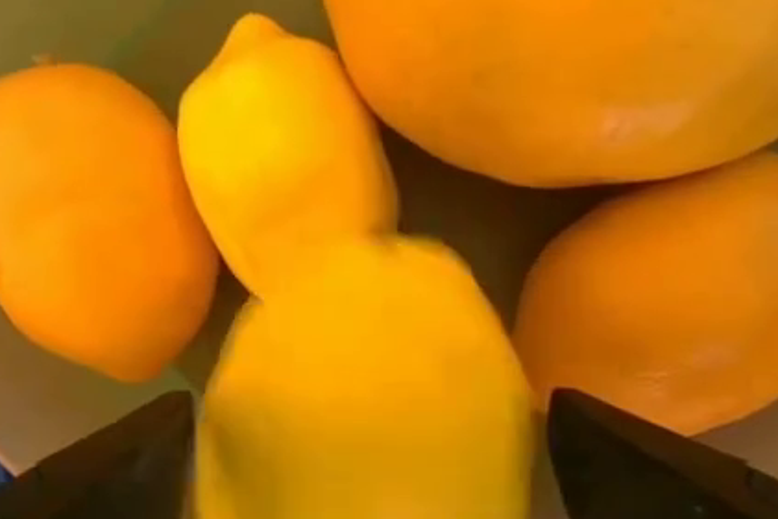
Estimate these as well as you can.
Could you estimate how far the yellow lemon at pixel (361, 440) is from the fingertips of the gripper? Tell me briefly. The yellow lemon at pixel (361, 440) lies roughly 13 millimeters from the fingertips.
